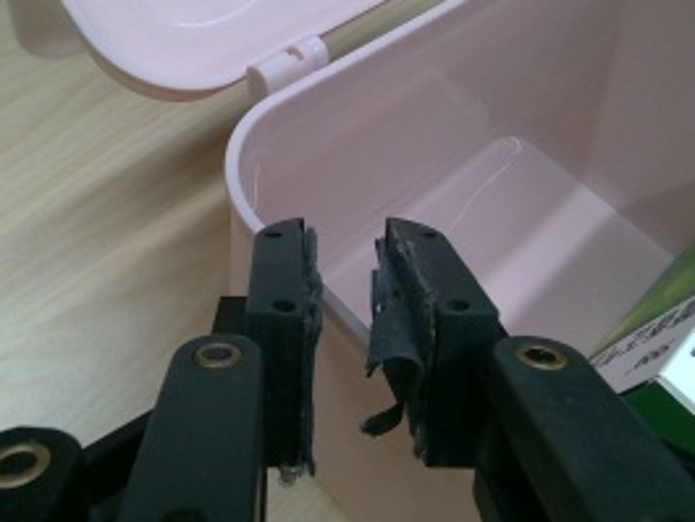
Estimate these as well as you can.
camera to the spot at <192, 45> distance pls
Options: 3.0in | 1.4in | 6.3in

6.3in

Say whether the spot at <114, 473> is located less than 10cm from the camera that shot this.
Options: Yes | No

Yes

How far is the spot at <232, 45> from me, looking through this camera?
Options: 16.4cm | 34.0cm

16.4cm

